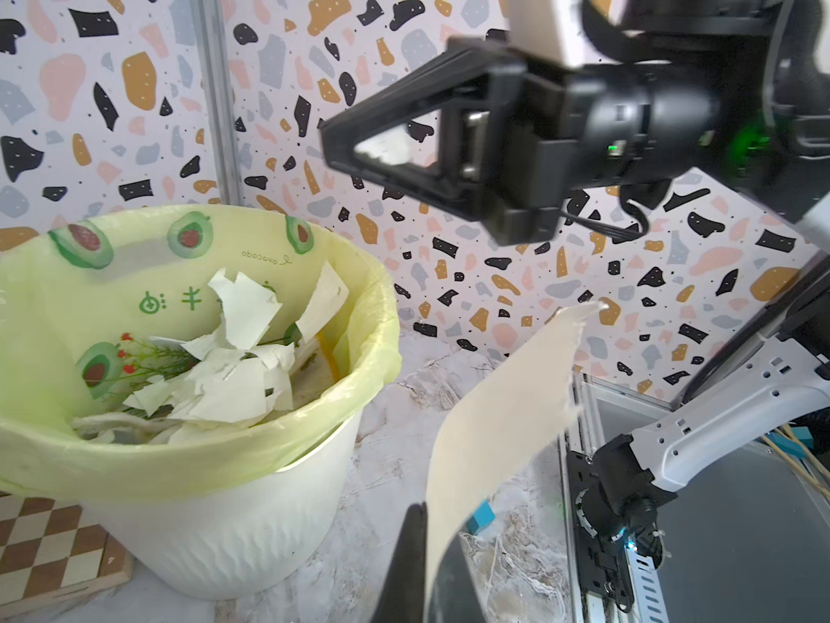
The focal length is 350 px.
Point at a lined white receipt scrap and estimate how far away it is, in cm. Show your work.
Pixel: (329, 297)
Edge pixels: (305, 342), (338, 275)
Span in pixels = √((338 − 305)² + (342 − 275)²) = 75 px
Actual span ≈ 7.1 cm
Distance from the camera = focal length × actual span ÷ span in pixels = 350 × 7.1 ÷ 75 = 33.1 cm
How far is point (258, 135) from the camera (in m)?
0.63
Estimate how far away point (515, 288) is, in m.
0.68
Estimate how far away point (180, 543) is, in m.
0.24
